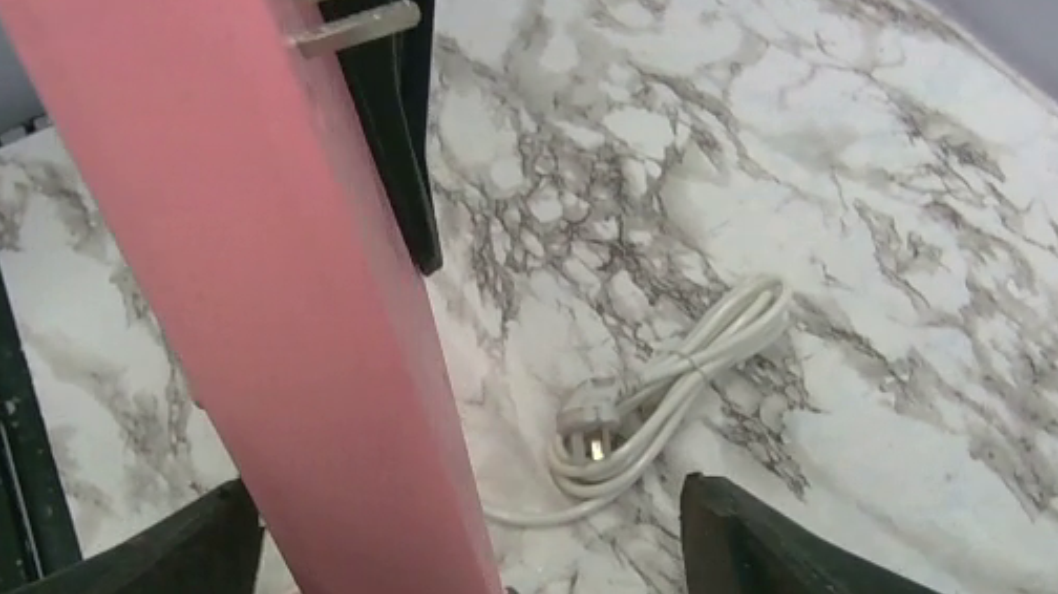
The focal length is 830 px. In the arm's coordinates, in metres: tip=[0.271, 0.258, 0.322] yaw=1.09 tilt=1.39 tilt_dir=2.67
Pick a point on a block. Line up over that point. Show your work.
Block: at (250, 238)
Where the gripper would land: (475, 497)
Gap right in the image ~ -0.023 m
Gap up in the image ~ 0.013 m
Image right, in the arm's axes = (cos(yaw), sin(yaw)) = (cos(1.09), sin(1.09)) = (0.462, 0.887)
Image up, in the arm's axes = (-sin(yaw), cos(yaw)) = (-0.887, 0.462)
Move = gap right * image right + gap up * image up = -0.023 * (0.462, 0.887) + 0.013 * (-0.887, 0.462) = (-0.022, -0.014) m
Goal = tip + move = (0.271, 0.258) + (-0.022, -0.014) = (0.249, 0.244) m
Distance to move = sqrt((-0.022)**2 + (-0.014)**2) = 0.026 m
Lined up before moving (within 0.02 m)? 0.026 >= 0.02, so no
